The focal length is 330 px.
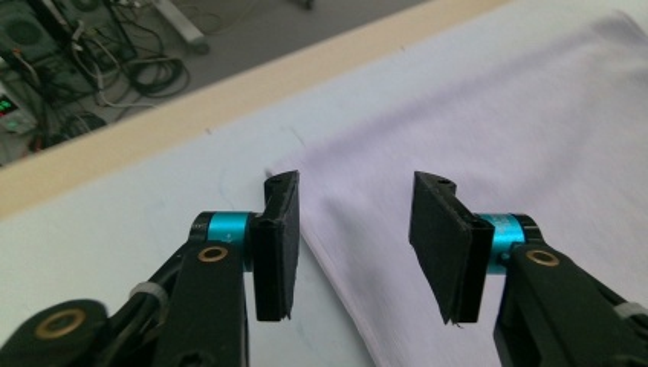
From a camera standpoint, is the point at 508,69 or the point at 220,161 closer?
the point at 220,161

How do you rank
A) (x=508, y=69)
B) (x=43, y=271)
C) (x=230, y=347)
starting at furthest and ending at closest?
(x=508, y=69), (x=43, y=271), (x=230, y=347)

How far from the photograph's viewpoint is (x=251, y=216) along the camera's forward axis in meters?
0.082

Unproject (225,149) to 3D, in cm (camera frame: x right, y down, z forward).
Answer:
(-7.6, -2.7, 25.4)

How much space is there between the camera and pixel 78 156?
266mm

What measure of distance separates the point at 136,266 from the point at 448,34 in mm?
341

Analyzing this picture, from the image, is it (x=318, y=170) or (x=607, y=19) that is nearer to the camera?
(x=318, y=170)

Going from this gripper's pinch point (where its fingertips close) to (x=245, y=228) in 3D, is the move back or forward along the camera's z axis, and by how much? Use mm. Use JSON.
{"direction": "back", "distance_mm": 33}

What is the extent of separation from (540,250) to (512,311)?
0.015 m

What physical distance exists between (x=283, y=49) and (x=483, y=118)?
4.145 ft

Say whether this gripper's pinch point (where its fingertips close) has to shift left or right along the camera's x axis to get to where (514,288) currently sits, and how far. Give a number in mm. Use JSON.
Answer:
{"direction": "right", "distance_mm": 30}

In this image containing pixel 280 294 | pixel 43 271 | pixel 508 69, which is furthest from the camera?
pixel 508 69

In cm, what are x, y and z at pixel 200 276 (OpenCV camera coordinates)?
(-2.3, 1.8, 6.3)

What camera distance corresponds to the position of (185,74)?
4.279 feet

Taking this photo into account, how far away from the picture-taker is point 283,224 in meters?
0.078

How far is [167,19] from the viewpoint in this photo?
4.747ft

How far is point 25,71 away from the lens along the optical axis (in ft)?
3.544

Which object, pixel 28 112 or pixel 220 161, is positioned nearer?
pixel 220 161

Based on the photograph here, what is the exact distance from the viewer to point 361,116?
27.1cm

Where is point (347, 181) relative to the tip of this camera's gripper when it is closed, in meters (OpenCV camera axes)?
(0.007, -0.009, 0.122)

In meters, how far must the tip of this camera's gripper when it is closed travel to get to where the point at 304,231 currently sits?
0.106

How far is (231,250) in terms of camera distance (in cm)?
7.1

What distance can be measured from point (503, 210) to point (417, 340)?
10.5 cm

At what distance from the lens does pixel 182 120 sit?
28.3cm

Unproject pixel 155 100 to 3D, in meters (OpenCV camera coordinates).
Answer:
(-0.628, -0.310, 1.227)

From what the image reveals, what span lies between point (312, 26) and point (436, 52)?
4.258 ft

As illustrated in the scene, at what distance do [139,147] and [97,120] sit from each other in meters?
1.137
